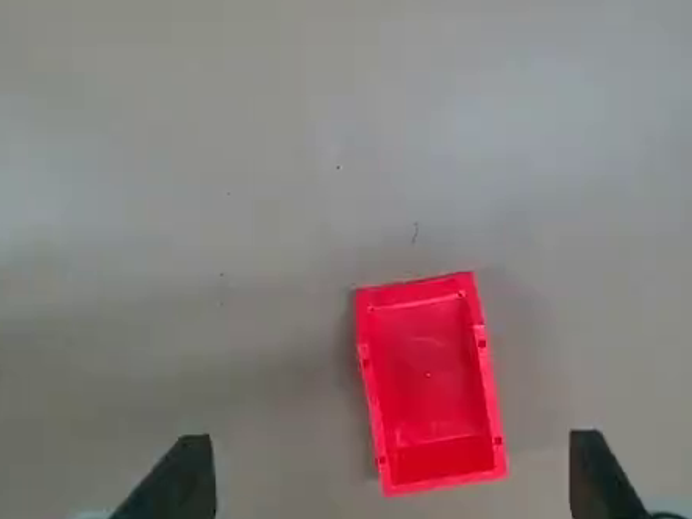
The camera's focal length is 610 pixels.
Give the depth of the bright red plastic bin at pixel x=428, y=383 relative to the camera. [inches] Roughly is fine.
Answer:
23 in
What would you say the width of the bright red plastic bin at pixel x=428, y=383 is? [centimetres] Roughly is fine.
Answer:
11 cm
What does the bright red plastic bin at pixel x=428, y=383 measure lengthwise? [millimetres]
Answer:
186 mm
